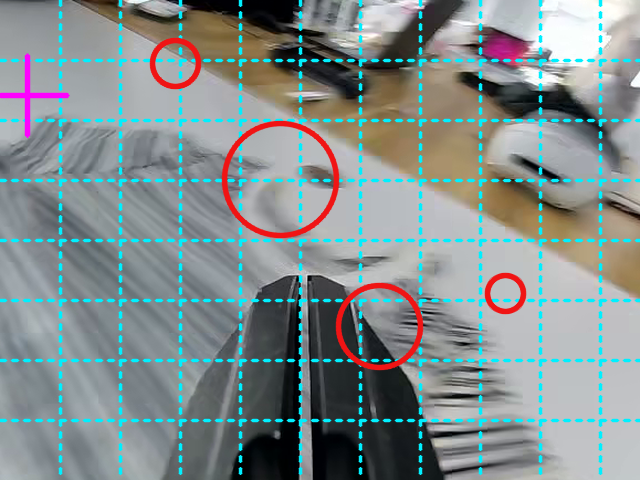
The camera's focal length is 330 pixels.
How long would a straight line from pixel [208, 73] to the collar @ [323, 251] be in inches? 15.4 inches
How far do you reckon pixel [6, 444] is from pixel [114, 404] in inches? 1.5 inches
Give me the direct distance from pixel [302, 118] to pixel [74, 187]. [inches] 13.4 inches
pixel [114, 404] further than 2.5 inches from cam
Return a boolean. true
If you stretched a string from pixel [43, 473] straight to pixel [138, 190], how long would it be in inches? 7.7 inches
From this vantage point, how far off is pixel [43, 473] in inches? 4.6 inches
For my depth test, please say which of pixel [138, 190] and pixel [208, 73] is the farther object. pixel [208, 73]
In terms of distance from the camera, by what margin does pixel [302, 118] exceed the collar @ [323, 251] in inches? 9.4 inches
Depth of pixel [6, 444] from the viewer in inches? 4.7 inches
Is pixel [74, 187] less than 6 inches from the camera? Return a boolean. false
